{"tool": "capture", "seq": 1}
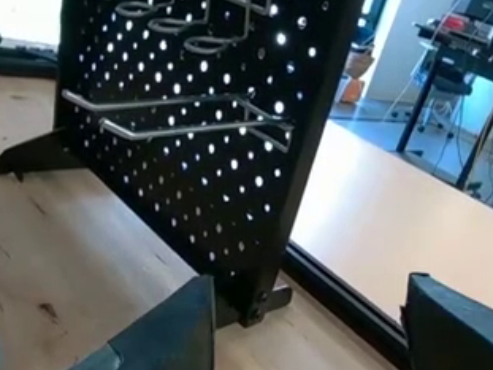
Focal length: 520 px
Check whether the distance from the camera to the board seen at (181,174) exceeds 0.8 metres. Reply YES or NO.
NO
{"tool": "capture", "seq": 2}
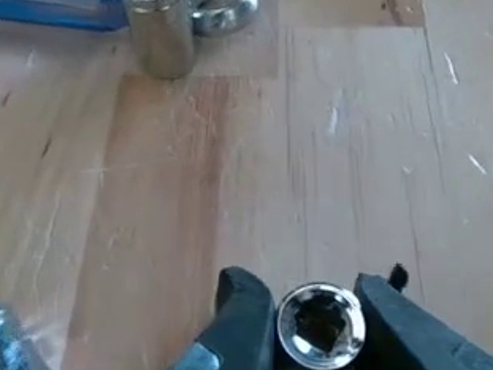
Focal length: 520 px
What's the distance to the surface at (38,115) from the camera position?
Close to 0.137 metres.
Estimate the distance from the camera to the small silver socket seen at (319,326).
I'd estimate 0.092 metres.
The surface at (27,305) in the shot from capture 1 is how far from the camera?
I'd say 0.331 metres.
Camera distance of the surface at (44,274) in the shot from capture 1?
About 0.365 metres.
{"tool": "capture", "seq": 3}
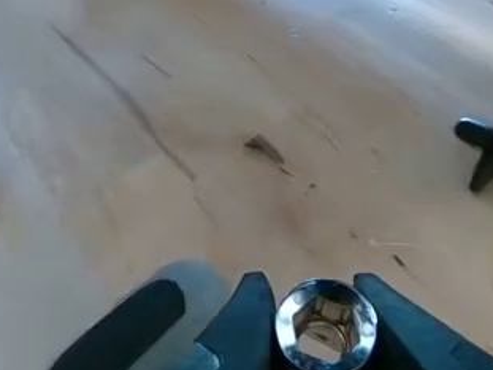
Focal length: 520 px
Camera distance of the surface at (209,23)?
0.234 metres from the camera.
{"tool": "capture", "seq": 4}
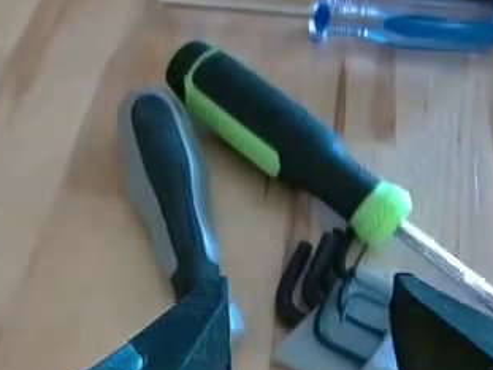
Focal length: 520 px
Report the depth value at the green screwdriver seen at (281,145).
The green screwdriver seen at (281,145) sits about 0.191 metres away.
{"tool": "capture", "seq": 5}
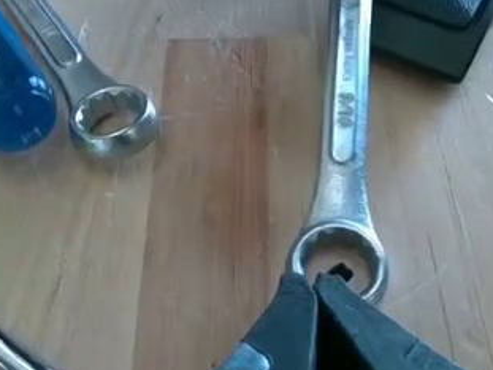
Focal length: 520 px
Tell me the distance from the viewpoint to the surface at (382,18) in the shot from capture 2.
The depth is 0.151 metres.
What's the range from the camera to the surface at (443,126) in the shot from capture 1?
The surface at (443,126) in the shot from capture 1 sits about 4.456 metres away.
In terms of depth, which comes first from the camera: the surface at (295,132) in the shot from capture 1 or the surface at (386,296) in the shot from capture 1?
That would be the surface at (295,132) in the shot from capture 1.
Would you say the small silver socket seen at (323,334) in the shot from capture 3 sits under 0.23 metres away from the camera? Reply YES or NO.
YES
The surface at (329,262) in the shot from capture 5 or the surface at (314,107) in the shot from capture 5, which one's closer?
Looks like the surface at (329,262) in the shot from capture 5.
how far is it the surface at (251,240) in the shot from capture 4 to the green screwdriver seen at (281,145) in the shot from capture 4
It comes to 0.037 metres.
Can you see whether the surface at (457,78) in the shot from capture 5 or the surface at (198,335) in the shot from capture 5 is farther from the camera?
Probably the surface at (457,78) in the shot from capture 5.
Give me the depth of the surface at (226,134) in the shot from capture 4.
About 0.200 metres from the camera.
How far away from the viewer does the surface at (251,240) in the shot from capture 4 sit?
It's roughly 0.193 metres from the lens.
